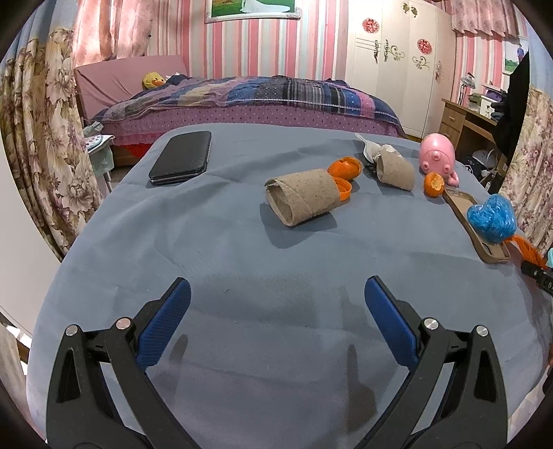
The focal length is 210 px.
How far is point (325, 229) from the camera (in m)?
0.194
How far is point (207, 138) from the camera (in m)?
0.331
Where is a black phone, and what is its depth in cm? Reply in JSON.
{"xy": [183, 159], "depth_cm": 27.1}
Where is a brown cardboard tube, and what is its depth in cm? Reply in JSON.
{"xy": [298, 197], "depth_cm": 17.8}
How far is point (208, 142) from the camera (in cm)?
31.8
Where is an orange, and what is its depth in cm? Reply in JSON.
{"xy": [434, 184], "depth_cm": 24.6}
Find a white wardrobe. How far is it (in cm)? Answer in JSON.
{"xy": [421, 64], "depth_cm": 163.5}
